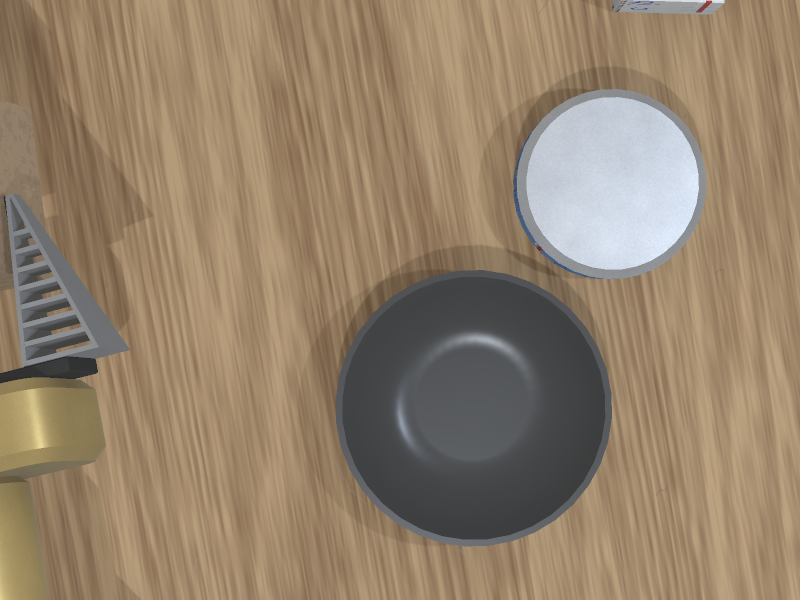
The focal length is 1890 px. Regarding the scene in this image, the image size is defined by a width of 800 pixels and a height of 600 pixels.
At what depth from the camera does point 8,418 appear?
0.701m

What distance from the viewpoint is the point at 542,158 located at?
841mm

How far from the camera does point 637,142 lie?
841 mm

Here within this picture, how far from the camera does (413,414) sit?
87.3 cm

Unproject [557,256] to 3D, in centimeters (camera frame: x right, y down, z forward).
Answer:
(7.0, -1.9, 84.4)

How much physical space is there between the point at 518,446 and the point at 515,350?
44mm

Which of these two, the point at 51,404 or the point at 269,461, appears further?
the point at 269,461

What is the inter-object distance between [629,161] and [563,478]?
0.146 m

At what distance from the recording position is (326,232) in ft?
2.876

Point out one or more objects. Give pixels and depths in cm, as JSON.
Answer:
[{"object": "bowl", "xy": [473, 408], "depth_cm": 87.3}]

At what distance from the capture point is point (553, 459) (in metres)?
0.866

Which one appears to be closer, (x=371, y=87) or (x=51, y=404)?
(x=51, y=404)

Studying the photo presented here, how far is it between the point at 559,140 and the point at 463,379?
0.393 ft

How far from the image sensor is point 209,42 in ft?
2.874

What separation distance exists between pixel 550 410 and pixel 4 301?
0.258 metres

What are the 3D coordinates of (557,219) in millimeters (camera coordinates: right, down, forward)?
(70, -36, 842)

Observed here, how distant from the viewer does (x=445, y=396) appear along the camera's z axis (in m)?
0.873
